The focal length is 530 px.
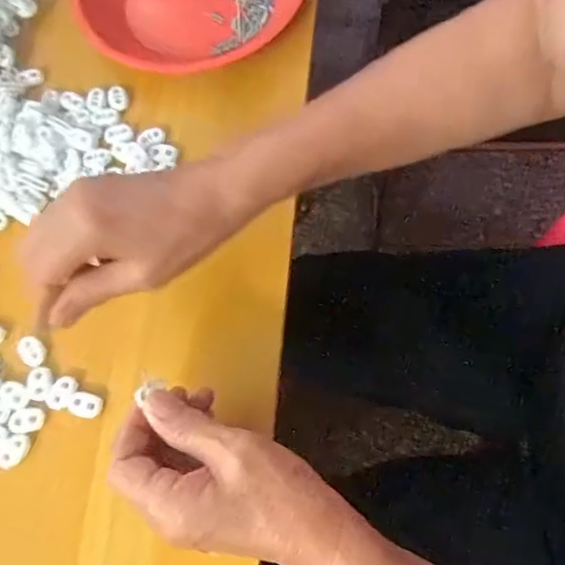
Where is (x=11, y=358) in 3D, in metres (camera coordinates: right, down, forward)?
(-0.184, 0.053, 0.379)

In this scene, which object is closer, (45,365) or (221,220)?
(221,220)

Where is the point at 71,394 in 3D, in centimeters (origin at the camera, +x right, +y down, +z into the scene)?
(-14.0, 7.5, 36.6)

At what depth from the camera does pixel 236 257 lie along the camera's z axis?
37.8 centimetres

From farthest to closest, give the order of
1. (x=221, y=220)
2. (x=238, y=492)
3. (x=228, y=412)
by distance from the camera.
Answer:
(x=228, y=412) > (x=221, y=220) > (x=238, y=492)

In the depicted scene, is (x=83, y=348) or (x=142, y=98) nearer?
(x=83, y=348)

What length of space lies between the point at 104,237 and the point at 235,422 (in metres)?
0.151

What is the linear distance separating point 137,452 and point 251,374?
0.337 feet

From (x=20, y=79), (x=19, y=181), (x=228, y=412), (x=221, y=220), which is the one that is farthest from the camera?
(x=20, y=79)

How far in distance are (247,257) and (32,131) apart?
8.03 inches

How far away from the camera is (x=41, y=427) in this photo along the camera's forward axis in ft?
1.185

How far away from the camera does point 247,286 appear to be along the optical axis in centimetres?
37.6

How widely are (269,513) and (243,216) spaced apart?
16.0 cm

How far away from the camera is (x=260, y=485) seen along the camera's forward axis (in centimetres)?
25.9

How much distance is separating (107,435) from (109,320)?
80mm

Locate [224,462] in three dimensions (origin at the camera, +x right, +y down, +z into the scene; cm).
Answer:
(-2.8, 9.0, 26.7)

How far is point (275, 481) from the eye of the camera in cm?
26.2

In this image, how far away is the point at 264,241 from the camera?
0.372 metres

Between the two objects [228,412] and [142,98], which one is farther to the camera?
[142,98]

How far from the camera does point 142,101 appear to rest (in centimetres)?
43.8

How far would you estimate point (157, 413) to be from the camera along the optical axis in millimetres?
293

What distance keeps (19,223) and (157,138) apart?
0.122 m

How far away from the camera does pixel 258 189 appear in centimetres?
30.7
